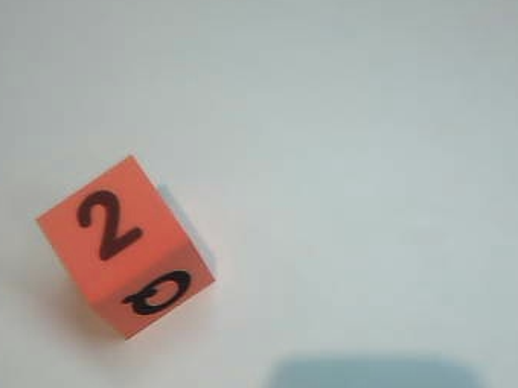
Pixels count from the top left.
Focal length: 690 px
Query: Give me the width of the orange block, please. (Unit: metres)
Result: 0.048 meters
